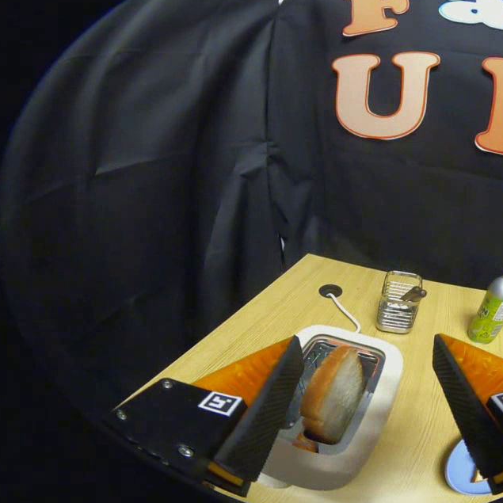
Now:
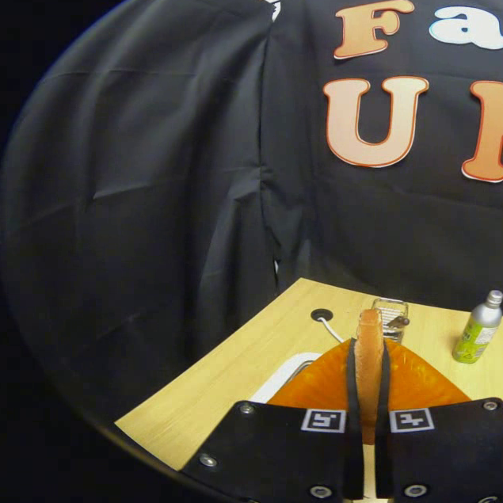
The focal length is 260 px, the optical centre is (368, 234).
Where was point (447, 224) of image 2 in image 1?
[459, 199]
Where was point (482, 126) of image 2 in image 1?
[494, 100]
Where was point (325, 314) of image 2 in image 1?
[333, 290]
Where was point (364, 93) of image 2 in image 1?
[374, 67]
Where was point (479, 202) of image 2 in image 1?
[493, 176]
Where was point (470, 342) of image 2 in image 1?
[487, 319]
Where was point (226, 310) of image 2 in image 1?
[230, 289]
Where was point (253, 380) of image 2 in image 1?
hidden
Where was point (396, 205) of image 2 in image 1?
[407, 179]
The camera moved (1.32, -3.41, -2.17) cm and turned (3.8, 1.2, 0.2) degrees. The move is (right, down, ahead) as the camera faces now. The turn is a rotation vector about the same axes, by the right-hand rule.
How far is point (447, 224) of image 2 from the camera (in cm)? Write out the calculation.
In image 1: (459, 199)
Lens distortion: too large to triangulate
Depth ~ 68.7 cm
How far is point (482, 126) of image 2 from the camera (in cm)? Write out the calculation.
In image 1: (494, 100)
Lens distortion: too large to triangulate
Depth ~ 55.9 cm
